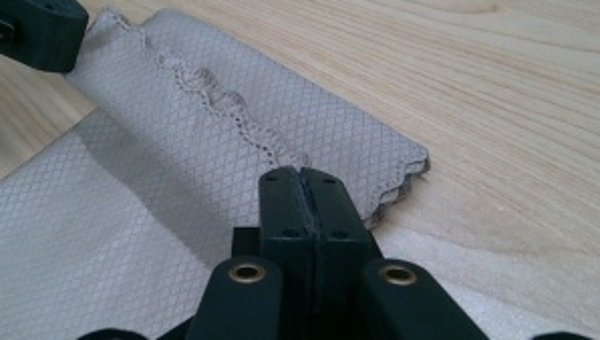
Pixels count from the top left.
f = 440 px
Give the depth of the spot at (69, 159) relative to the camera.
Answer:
roughly 171 millimeters
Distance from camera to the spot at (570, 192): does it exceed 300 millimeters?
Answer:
no
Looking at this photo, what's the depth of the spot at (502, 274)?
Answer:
roughly 132 millimeters
